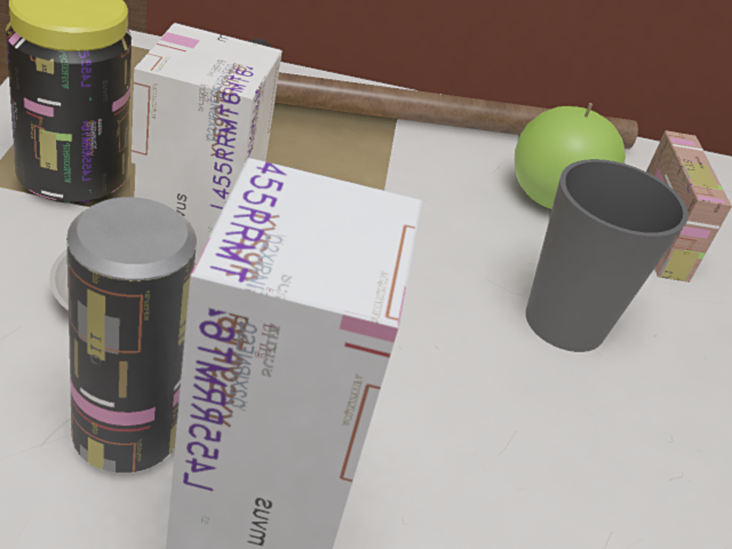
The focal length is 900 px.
1. Which one is farther, camera-wise: the box at (199, 120) or the point at (470, 300)?
the point at (470, 300)
2. Which one is farther, camera-wise: the cup at (598, 252) or the can at (127, 331)?
the cup
3. Which one is farther, camera-wise: the point at (153, 524) or the point at (615, 24)?
the point at (615, 24)
4. Which one is farther, camera-wise: the point at (156, 533) or the point at (18, 176)?
the point at (18, 176)
